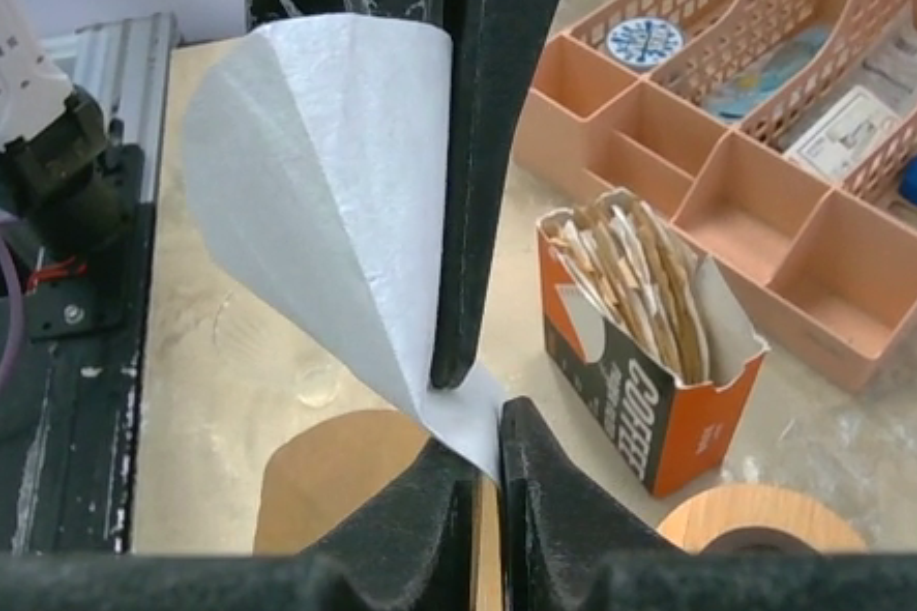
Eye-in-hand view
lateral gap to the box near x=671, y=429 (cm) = right 9
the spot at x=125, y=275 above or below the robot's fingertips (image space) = above
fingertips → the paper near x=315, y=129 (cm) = 6
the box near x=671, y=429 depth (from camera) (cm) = 43
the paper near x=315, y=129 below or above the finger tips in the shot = above
